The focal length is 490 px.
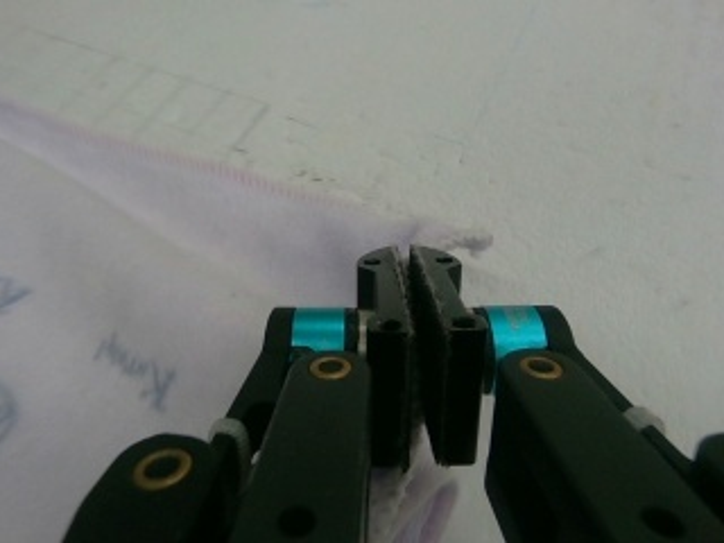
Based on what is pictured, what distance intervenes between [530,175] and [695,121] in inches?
2.58

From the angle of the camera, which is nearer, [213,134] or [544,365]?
[544,365]

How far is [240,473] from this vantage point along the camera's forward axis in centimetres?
6.4

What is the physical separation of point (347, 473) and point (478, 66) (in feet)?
0.584

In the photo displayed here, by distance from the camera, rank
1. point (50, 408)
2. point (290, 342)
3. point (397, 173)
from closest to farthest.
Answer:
1. point (290, 342)
2. point (50, 408)
3. point (397, 173)

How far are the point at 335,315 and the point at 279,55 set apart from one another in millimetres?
150

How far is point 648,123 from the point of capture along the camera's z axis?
0.571ft

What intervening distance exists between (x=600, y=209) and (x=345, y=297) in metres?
0.086

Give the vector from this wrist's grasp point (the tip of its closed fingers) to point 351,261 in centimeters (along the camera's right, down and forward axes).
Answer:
(-1.0, -1.2, 3.6)

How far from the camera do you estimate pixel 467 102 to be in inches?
7.13

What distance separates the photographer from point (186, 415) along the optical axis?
127mm

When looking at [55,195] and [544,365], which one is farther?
[55,195]

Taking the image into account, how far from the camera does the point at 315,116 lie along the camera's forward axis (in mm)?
181

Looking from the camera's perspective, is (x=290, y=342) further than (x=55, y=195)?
No

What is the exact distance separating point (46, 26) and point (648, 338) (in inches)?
10.71

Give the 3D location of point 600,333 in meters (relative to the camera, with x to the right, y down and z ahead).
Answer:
(0.065, 0.017, 0.135)

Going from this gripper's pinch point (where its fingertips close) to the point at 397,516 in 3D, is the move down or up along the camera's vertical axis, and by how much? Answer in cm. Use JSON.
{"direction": "down", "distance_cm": 3.8}

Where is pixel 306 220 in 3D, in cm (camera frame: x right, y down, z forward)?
(-1.8, -1.6, 15.7)

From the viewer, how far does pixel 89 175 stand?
171 mm

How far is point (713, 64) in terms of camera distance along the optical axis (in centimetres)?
18.8

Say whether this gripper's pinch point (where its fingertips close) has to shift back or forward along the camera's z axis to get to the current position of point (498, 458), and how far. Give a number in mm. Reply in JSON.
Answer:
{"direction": "back", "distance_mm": 39}

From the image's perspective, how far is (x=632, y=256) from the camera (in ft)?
0.482

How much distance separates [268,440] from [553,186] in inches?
5.34

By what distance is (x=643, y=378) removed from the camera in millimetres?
128

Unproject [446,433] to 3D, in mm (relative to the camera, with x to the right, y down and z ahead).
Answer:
(14, 27, 82)

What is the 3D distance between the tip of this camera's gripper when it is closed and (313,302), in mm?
34

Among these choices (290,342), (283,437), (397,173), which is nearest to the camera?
(283,437)
